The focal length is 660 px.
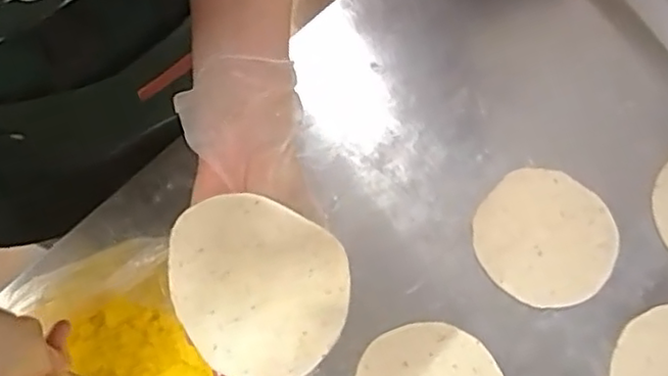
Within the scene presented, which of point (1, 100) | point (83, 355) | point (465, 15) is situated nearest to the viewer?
point (1, 100)

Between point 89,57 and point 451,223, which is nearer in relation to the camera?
point 89,57

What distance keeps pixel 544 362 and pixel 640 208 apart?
165mm

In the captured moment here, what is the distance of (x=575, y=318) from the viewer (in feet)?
1.86

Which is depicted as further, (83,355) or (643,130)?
(643,130)

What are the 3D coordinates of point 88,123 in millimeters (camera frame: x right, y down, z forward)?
(-186, -49, 492)

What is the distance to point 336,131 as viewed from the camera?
1.967 ft

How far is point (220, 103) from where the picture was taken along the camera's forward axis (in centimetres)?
38.7

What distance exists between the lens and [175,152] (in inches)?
23.08

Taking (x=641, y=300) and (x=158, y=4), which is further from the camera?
(x=641, y=300)

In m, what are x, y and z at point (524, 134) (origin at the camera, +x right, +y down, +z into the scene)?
(0.176, -0.050, 0.609)

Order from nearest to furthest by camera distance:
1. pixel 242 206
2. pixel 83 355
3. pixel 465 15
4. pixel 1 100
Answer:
pixel 242 206 → pixel 1 100 → pixel 83 355 → pixel 465 15

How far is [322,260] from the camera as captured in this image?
0.41 m

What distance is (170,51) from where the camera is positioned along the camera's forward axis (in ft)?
1.55

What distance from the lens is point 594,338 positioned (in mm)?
564

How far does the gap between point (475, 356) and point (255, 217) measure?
259 millimetres

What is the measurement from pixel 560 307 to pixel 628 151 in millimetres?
164

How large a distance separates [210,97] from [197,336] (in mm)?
156

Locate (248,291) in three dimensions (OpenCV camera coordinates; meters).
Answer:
(-0.055, 0.067, 0.425)

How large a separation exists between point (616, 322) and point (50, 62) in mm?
490

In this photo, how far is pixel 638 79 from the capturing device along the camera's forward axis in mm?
631

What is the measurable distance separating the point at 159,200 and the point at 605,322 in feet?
1.30

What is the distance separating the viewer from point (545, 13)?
65.8cm
